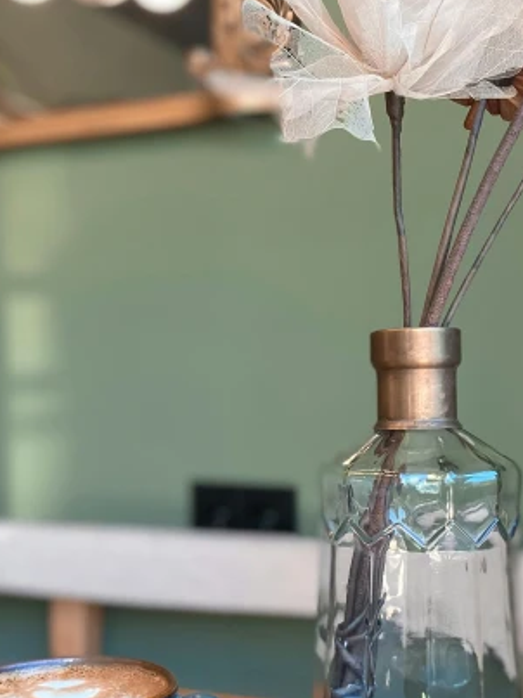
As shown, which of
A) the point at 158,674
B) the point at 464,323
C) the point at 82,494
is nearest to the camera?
the point at 158,674

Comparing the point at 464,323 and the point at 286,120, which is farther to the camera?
the point at 464,323

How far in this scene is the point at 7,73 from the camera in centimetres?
146

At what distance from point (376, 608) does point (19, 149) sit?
1.04 m

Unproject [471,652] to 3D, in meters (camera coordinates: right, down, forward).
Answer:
(0.12, 0.17, 0.60)

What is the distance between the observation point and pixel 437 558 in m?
0.60

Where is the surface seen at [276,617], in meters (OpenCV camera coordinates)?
(0.02, 0.32, 1.26)

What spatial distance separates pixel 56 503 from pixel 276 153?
54 centimetres

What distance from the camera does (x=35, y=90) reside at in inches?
56.8

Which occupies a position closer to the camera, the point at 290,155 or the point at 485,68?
the point at 485,68

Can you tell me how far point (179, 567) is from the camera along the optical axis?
124cm

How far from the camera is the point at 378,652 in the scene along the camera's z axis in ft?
1.95

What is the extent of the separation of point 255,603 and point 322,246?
42 cm

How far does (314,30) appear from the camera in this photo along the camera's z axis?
2.07ft

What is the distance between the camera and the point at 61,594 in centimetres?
133

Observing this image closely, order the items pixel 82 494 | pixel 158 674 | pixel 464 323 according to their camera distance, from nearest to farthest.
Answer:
pixel 158 674 → pixel 464 323 → pixel 82 494

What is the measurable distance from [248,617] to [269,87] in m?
0.63

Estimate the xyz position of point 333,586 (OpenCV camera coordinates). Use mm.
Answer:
(42, 140, 627)

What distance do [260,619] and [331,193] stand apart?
510 mm

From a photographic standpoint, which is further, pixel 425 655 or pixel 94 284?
pixel 94 284

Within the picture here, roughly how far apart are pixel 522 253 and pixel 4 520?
0.78 m

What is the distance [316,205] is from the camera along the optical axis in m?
1.28

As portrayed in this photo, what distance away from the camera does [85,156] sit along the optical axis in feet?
4.69
